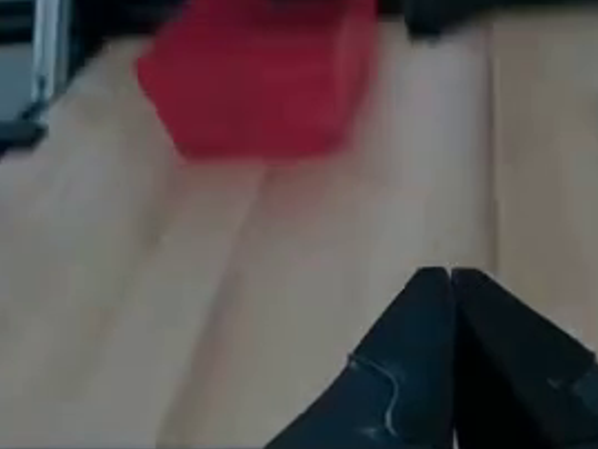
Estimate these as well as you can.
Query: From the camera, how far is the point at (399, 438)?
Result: 0.060 m or so.
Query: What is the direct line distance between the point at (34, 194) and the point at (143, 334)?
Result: 0.167 m
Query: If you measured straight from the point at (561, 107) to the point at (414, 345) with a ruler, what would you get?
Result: Straight line: 0.402 m.
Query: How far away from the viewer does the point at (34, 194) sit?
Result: Maybe 0.477 m.
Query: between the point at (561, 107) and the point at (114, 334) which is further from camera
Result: The point at (561, 107).
